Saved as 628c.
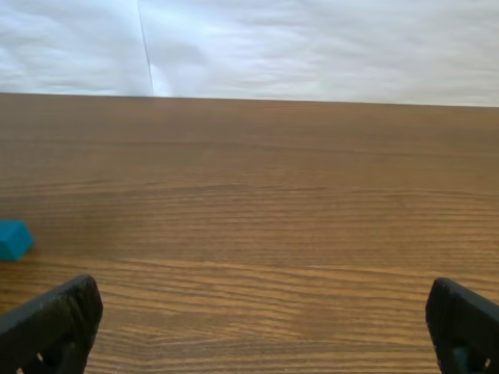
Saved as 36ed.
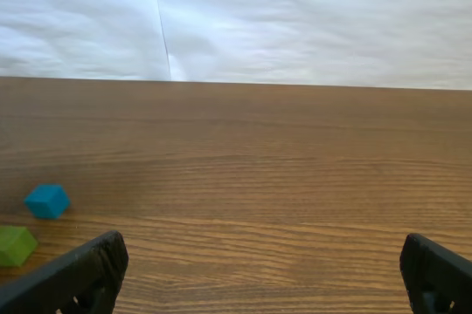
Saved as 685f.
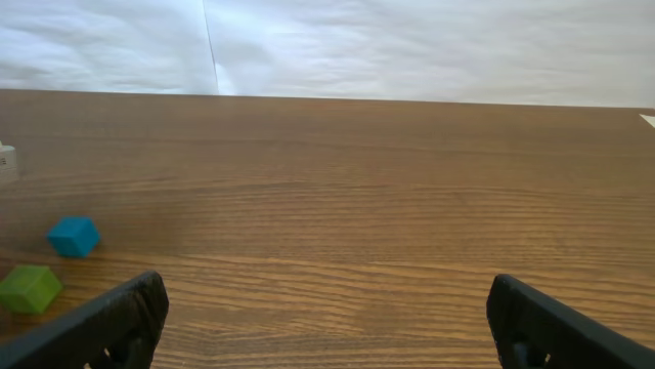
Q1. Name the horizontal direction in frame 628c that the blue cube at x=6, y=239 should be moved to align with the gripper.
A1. right

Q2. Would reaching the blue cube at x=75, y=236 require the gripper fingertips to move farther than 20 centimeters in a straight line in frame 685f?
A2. yep

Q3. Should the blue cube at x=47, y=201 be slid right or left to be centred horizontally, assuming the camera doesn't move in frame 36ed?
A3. right

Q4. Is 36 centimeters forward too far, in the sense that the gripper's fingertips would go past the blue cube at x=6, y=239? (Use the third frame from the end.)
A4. yep

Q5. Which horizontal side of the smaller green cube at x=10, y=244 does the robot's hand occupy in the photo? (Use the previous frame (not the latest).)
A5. right

